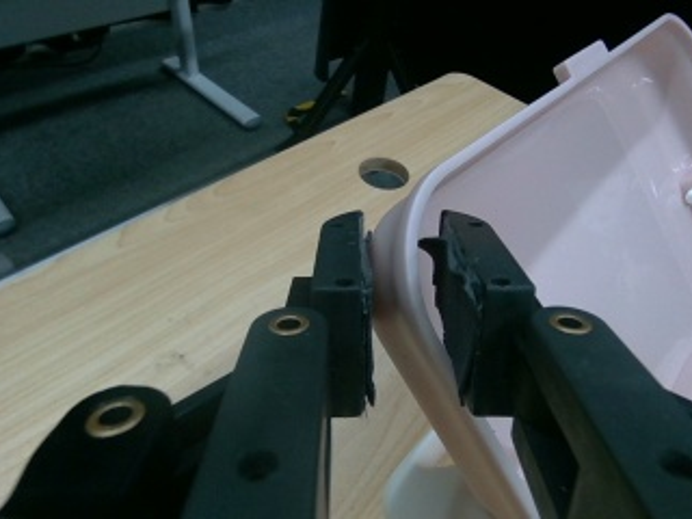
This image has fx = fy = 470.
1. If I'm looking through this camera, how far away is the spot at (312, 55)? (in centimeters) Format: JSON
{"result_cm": 196.6}
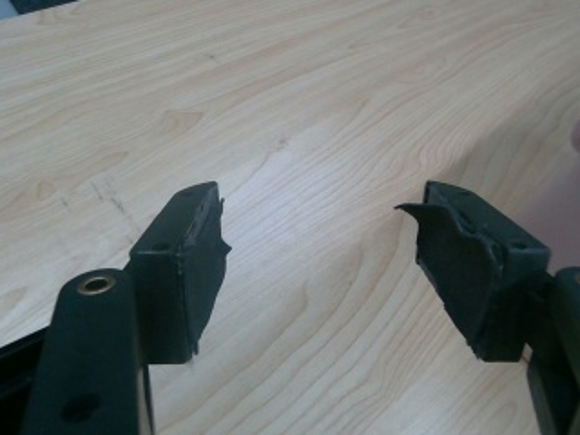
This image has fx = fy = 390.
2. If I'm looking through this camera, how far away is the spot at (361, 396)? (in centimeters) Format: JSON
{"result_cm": 21.9}
